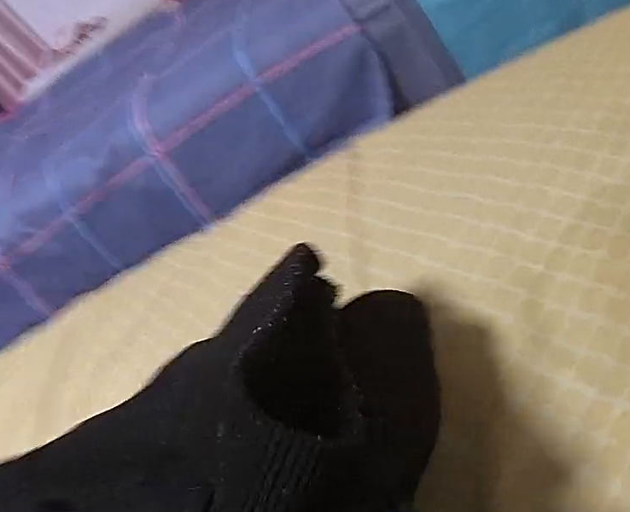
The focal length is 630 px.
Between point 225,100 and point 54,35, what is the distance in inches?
34.34

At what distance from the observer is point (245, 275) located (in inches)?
13.68

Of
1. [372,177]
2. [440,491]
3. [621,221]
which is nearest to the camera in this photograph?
[440,491]

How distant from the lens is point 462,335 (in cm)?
23.5

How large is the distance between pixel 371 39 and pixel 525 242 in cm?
53.4

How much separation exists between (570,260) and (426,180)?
3.88 inches

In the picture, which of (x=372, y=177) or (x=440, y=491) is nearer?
(x=440, y=491)

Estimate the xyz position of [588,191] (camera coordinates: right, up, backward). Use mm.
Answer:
(113, 29, -248)

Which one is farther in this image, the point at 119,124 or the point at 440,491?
the point at 119,124

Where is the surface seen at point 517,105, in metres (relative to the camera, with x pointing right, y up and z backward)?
(0.103, 0.080, -0.312)

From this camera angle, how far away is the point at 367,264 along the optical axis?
29.4 centimetres

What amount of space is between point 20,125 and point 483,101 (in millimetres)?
1098

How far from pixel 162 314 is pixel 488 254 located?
0.202m

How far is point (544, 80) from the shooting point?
0.313 metres

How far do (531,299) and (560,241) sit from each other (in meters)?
0.030

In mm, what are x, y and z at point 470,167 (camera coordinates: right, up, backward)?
(74, 43, -298)

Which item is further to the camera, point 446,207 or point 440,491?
point 446,207

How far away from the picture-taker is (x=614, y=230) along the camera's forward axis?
22.6 centimetres

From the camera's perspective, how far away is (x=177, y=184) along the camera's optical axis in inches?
32.56

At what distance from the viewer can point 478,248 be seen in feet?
0.858

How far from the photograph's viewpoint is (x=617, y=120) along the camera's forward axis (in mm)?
265

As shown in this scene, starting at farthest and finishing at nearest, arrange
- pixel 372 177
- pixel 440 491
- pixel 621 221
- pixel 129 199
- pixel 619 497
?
pixel 129 199 → pixel 372 177 → pixel 621 221 → pixel 440 491 → pixel 619 497

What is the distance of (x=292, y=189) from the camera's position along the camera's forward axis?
0.380 metres
